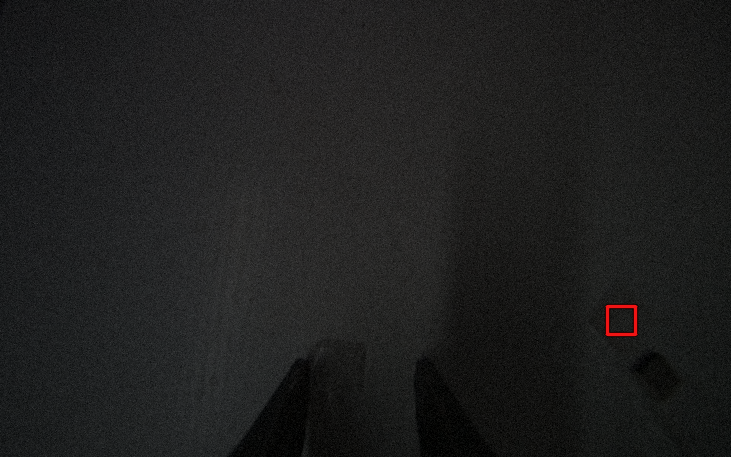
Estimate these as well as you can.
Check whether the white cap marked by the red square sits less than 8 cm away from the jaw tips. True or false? False.
